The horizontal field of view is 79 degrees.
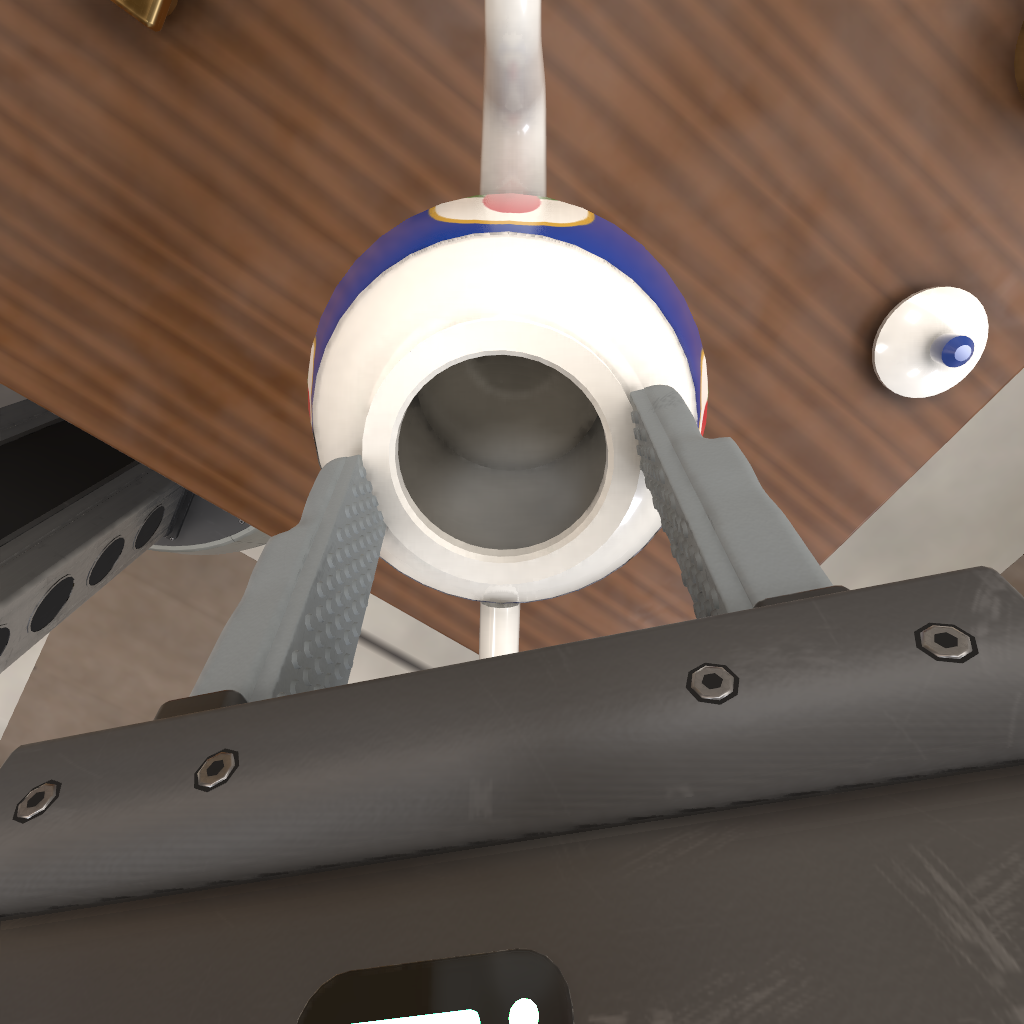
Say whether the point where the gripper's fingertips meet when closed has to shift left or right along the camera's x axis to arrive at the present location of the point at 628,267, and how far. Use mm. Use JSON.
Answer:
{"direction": "right", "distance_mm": 31}

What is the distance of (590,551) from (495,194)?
9.5 centimetres

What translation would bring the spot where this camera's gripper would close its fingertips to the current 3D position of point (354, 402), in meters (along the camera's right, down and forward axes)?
(-0.036, -0.014, 0.000)

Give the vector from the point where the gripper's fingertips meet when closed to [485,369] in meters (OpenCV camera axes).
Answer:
(-0.007, -0.039, 0.075)

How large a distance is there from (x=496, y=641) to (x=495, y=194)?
0.122 m

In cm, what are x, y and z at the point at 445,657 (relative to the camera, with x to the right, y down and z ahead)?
(-13.9, 30.3, 130.0)

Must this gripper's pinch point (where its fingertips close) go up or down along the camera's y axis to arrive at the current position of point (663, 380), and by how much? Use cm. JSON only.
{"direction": "up", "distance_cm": 1.9}

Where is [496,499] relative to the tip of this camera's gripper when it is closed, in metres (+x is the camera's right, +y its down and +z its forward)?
(-0.003, 0.008, 0.083)

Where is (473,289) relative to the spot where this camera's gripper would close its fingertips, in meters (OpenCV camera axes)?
(-0.006, -0.037, -0.011)

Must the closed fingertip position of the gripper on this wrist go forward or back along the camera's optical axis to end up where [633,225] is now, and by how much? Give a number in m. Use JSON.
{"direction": "forward", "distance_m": 0.174}

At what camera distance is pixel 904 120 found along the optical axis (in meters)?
0.305

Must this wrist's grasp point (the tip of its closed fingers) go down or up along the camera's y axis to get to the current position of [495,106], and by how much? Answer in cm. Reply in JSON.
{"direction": "up", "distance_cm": 8.4}

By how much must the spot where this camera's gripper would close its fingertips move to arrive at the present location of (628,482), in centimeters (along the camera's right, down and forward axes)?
(3.0, 0.6, -0.3)

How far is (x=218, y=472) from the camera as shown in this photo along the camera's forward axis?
38.7cm

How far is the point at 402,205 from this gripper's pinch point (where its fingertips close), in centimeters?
23.2

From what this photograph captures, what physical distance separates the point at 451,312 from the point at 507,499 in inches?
4.07

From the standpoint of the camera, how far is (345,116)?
30.8cm

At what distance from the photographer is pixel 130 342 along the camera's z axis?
1.166ft

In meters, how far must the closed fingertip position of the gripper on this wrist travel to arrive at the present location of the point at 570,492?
0.082

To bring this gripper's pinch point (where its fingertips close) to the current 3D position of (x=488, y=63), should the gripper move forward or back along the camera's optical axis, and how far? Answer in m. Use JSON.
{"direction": "back", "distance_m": 0.018}
